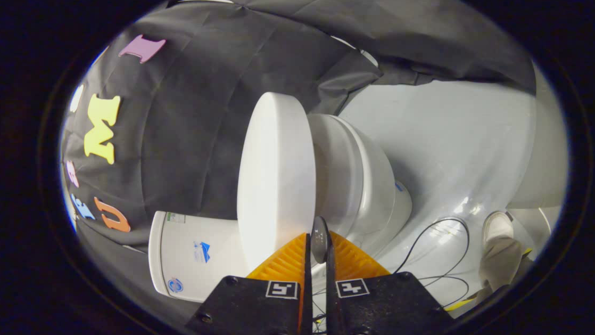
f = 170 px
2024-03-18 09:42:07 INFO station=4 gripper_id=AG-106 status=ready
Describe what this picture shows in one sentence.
A fisheye view shows a gripper with orange fingers in front of white tub-like containers and a round white piece, with a black cloth bearing colourful letters behind them and a person's foot at the right.
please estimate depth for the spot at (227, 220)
0.557 meters
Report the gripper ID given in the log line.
AG-106
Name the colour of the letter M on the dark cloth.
Yellow
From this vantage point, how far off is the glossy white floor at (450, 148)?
0.346 meters
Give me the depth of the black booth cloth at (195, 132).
0.726 meters
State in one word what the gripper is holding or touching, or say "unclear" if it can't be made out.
Unclear
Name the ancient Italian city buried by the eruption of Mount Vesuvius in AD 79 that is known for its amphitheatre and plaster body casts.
Pompeii
